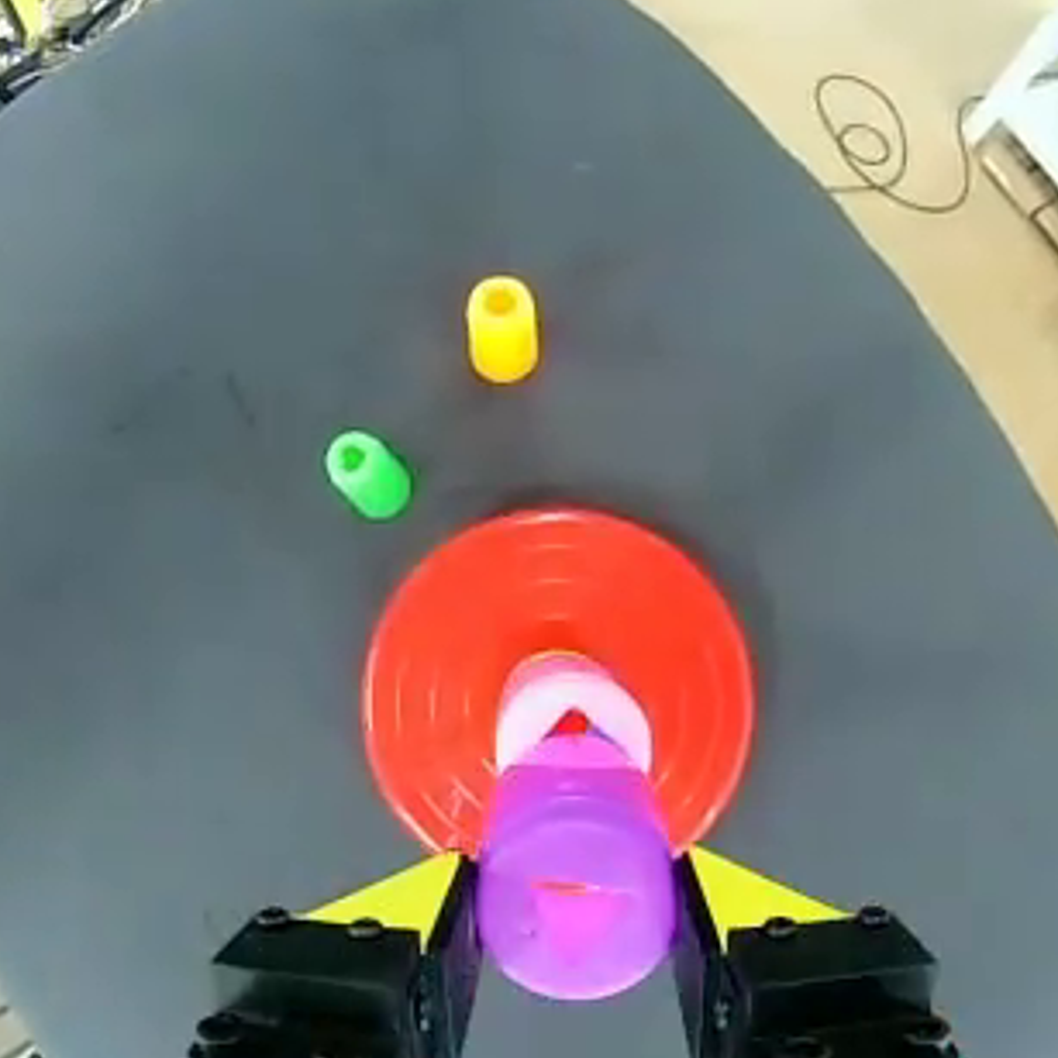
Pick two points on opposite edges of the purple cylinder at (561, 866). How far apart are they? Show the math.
Actual size ≈ 3.3 cm
Edge pixels: (480, 866), (670, 866)
Apparent size = 670 − 480 = 190 px
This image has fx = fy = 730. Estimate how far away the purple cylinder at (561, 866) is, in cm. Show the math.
Distance = focal length × actual size ÷ apparent size = 730 × 3.3 ÷ 190 = 12.7 cm
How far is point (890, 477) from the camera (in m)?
0.347
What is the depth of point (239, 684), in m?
0.317
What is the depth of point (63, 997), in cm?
29.2
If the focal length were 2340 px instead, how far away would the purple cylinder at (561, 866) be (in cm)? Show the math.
Distance = focal length × actual size ÷ apparent size = 2340 × 3.3 ÷ 190 = 40.6 cm
